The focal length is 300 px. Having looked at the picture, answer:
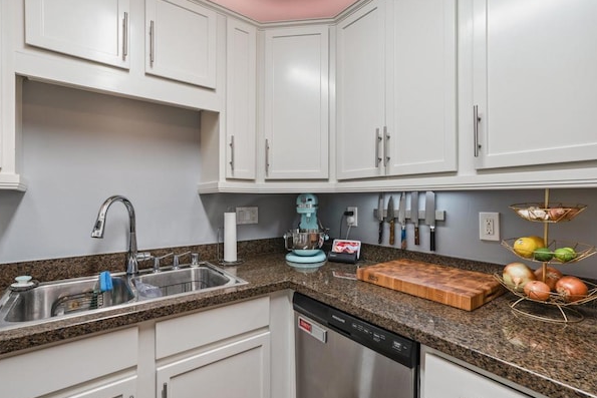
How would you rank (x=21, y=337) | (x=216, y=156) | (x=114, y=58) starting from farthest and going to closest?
(x=216, y=156)
(x=114, y=58)
(x=21, y=337)

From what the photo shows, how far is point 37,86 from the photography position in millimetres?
1351

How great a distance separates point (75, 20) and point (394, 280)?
1.59m

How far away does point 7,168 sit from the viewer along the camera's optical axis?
1088mm

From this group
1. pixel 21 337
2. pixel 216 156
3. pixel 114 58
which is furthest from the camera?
pixel 216 156

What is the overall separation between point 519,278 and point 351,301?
542 millimetres

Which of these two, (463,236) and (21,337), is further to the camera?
(463,236)

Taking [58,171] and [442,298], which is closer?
[442,298]

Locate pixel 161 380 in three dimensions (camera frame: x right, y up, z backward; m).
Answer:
(-0.48, -0.64, -1.07)

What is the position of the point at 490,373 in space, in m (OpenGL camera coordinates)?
(0.46, -0.42, -0.70)

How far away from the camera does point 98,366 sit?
96 centimetres

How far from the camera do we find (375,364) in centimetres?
97

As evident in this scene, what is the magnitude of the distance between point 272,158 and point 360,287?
84 cm

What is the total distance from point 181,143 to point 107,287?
0.82m

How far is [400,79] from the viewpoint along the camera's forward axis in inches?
50.7

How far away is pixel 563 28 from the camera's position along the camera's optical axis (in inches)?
32.9

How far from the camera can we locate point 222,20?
1548 mm

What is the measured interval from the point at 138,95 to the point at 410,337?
1.41m

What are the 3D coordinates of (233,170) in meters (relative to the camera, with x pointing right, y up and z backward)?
(-0.34, 0.15, -1.59)

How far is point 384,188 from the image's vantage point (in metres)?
1.36

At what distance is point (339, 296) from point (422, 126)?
29.4 inches

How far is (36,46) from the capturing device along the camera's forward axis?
3.68 ft
